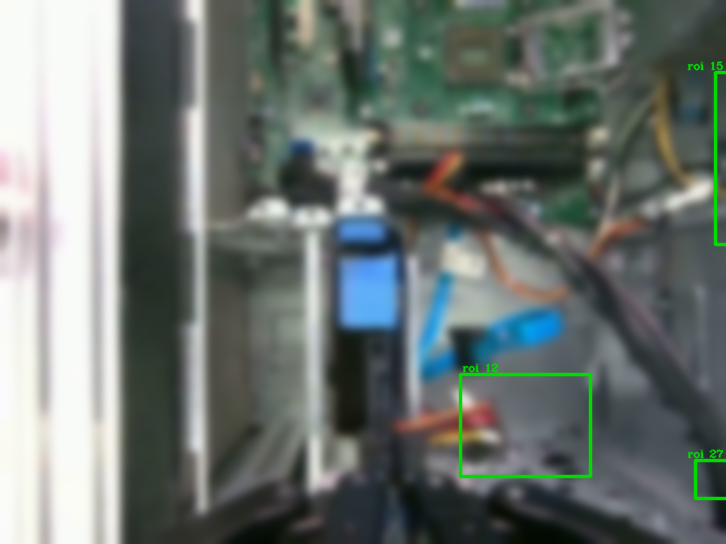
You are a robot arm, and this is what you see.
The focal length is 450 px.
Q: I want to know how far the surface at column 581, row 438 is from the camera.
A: 302 mm
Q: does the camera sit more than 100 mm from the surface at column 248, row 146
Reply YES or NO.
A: YES
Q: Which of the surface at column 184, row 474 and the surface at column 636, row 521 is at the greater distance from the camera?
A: the surface at column 636, row 521
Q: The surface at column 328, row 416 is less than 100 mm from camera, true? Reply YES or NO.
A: NO
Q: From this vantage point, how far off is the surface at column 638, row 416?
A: 278 mm
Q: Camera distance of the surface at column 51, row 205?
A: 330 mm
